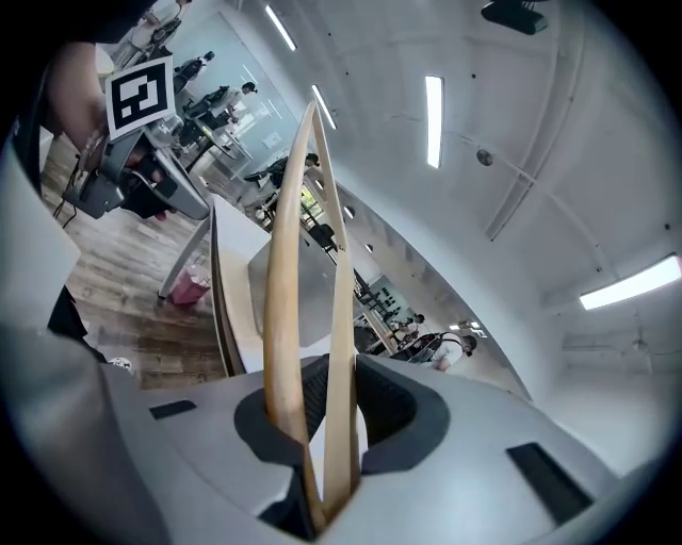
- range to the spot at pixel (454, 165): 2.63 meters
- depth diff the spot at pixel (482, 306) - the spot at pixel (239, 278): 2.01 meters
- camera-to-spot at pixel (473, 279) distance: 2.71 meters
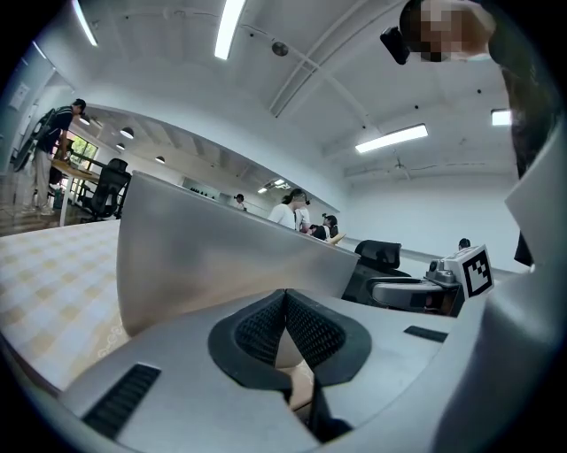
- range to the spot at pixel (251, 287): 0.14 meters
- camera-to-spot at pixel (256, 106) distance: 2.69 meters
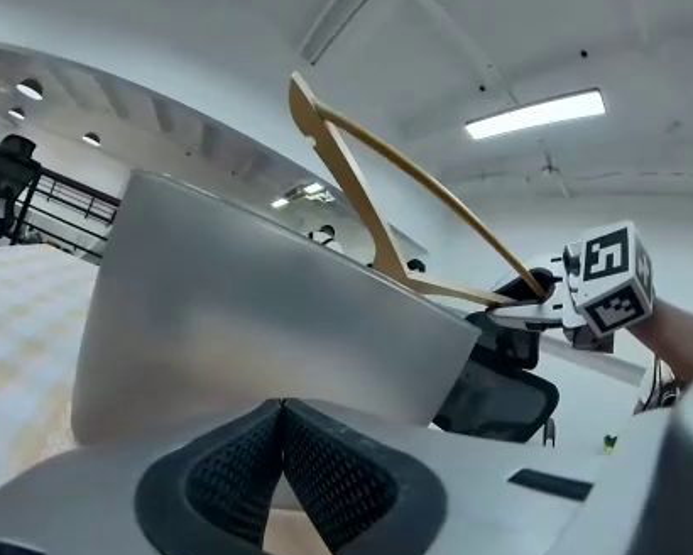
- range to the spot at pixel (430, 161): 4.26 meters
- camera-to-spot at pixel (83, 281) distance: 0.48 meters
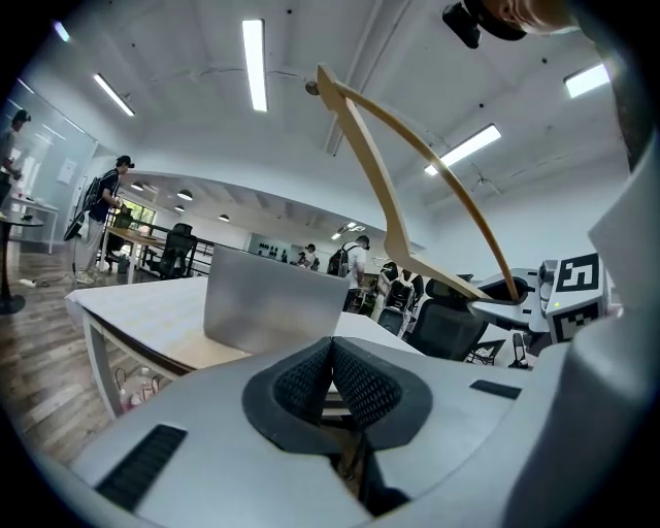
- range to the spot at pixel (443, 279): 0.22 meters
- camera-to-spot at pixel (304, 153) distance: 3.25 meters
